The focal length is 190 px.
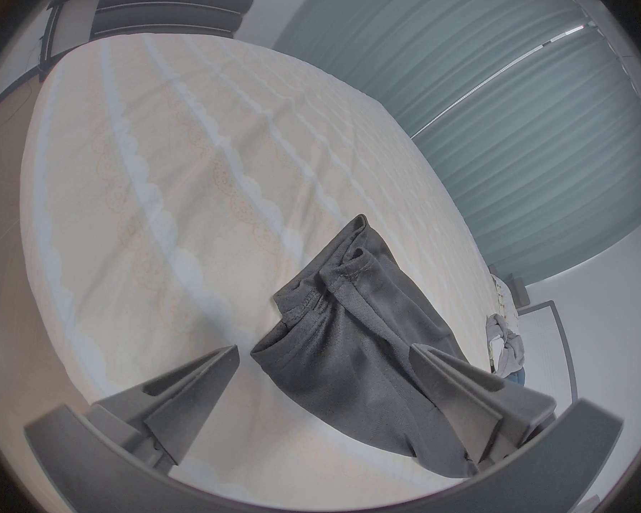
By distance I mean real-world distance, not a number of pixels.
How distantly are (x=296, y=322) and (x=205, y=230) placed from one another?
0.085 metres

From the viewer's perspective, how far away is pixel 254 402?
3.41 inches

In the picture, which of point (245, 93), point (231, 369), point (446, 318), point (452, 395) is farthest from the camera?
point (446, 318)

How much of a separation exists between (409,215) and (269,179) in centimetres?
28.1

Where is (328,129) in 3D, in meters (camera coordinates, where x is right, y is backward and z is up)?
(0.012, -0.275, 0.212)

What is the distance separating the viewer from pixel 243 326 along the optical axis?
0.336 ft

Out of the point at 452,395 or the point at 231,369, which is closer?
the point at 452,395

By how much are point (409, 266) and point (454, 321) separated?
17.3 centimetres

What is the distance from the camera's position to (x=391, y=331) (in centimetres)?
15.8

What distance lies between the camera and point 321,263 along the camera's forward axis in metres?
0.154

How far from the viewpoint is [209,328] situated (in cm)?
9.0

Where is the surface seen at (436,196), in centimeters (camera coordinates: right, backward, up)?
(43.4, -60.8, 22.6)

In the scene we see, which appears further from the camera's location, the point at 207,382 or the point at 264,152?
the point at 264,152

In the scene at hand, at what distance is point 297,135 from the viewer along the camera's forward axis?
214mm

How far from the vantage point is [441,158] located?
112.9 cm

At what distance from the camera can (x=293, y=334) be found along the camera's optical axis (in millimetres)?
114

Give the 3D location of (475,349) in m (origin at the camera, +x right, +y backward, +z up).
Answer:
(0.378, -0.339, -0.226)

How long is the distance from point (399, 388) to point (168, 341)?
0.195 meters

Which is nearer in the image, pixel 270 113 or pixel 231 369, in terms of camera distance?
pixel 231 369

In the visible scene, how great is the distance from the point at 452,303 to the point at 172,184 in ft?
1.480

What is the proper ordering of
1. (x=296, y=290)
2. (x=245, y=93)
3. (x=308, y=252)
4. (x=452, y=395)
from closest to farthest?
1. (x=452, y=395)
2. (x=296, y=290)
3. (x=308, y=252)
4. (x=245, y=93)

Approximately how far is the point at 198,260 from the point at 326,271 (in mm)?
91

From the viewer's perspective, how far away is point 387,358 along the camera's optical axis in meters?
0.154
